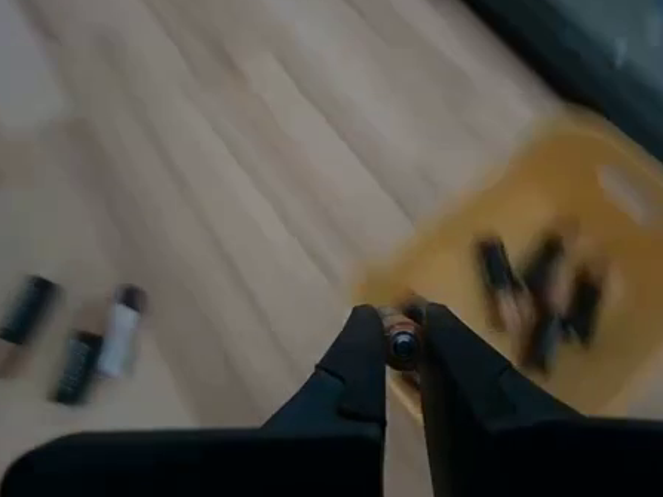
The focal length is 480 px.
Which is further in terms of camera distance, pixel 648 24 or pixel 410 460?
pixel 648 24

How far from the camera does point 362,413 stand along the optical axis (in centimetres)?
6.1

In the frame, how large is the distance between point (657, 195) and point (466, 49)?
0.155m

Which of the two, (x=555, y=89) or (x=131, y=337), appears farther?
(x=555, y=89)

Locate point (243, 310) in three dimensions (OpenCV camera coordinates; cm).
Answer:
(-4.4, 3.1, 24.4)

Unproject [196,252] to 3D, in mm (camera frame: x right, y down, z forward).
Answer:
(-70, 2, 255)

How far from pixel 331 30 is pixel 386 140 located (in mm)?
90

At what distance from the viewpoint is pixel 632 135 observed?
26.8 centimetres

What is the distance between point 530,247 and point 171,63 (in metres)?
0.240

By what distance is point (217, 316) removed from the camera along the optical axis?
243 millimetres

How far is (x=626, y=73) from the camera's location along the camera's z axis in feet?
1.105

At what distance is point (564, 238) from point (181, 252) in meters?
0.200

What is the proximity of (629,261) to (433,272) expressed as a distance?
0.099 metres

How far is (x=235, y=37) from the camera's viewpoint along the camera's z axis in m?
0.310

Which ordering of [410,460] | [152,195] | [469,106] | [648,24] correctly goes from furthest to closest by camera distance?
[648,24] → [469,106] → [152,195] → [410,460]

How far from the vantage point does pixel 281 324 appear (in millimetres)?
242

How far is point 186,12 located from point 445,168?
19.8cm

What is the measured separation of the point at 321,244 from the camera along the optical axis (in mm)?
258

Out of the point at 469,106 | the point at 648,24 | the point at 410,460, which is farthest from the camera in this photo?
the point at 648,24

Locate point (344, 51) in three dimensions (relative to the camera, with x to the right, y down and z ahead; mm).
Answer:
(9, -126, 308)

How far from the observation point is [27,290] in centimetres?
23.4

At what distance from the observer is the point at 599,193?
0.774ft
